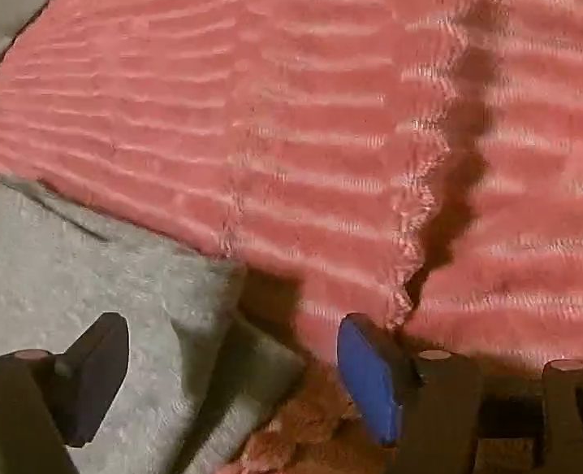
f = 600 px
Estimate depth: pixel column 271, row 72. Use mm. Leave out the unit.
213
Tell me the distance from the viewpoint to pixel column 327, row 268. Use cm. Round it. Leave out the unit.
17
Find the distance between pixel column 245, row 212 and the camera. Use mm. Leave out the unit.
199
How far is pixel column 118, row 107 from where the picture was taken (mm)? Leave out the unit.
296
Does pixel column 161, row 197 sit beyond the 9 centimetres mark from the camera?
Yep
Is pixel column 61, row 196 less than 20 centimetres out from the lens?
Nope
